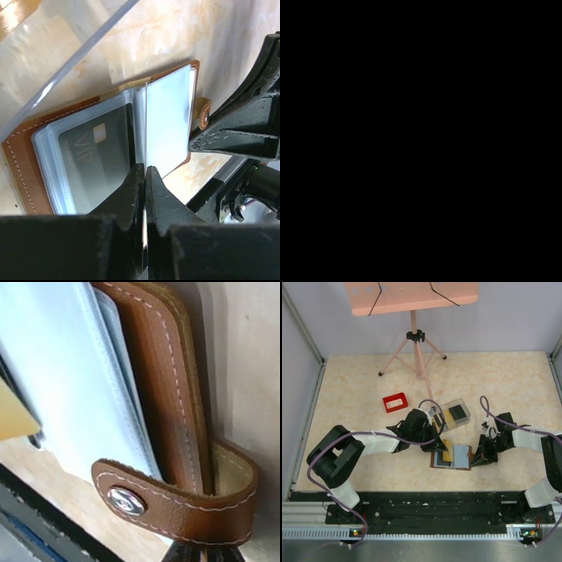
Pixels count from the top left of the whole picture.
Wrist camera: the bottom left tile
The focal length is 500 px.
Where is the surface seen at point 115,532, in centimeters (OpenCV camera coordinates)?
(-1.1, 5.3, 23.9)

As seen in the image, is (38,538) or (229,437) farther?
(38,538)

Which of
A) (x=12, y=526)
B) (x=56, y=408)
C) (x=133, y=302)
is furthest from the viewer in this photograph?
(x=12, y=526)

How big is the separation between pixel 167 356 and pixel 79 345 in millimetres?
25

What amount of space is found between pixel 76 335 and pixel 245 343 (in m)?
0.042

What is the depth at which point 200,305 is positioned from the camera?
91 mm

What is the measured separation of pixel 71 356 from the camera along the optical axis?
0.401ft

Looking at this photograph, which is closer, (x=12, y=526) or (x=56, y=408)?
(x=56, y=408)

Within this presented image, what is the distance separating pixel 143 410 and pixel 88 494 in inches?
4.72

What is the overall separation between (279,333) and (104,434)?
0.068m

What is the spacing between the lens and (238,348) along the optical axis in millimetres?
90

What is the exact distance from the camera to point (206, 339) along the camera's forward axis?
9.6cm

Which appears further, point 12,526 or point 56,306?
point 12,526

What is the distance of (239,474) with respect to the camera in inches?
4.34

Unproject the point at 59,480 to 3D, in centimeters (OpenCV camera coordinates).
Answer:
(-3.8, 2.9, 25.1)

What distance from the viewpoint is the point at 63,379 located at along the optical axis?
13.5 cm

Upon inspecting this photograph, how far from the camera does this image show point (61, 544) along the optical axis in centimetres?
35.3

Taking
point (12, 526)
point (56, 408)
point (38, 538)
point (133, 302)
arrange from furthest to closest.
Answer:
point (12, 526)
point (38, 538)
point (56, 408)
point (133, 302)

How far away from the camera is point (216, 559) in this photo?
108mm

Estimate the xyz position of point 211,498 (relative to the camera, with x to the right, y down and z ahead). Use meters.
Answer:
(0.015, 0.016, 0.105)

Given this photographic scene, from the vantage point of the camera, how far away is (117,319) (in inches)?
3.94
